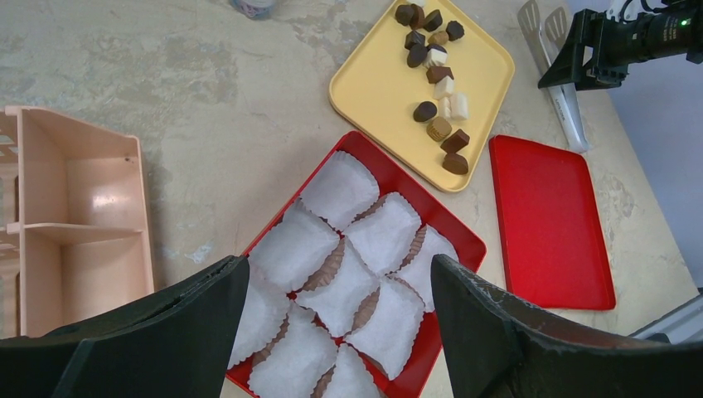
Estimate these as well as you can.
1. Which direction, left or right, would you tug the small organizer at (74, 234) to get it farther from the middle of the image?
left
2. Which side border of the image, left or right, has more space between it and the small organizer at (74, 234)?
right
